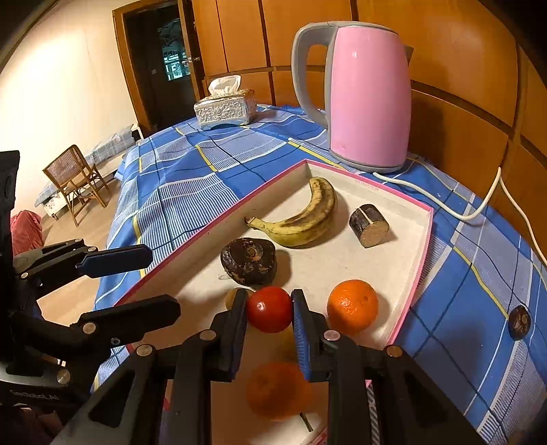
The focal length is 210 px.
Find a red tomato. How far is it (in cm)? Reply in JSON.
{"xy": [268, 309], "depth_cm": 10.3}
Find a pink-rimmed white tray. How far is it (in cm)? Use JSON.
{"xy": [417, 266], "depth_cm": 15.0}
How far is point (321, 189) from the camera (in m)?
0.231
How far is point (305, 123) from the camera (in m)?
0.483
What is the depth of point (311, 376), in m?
0.064
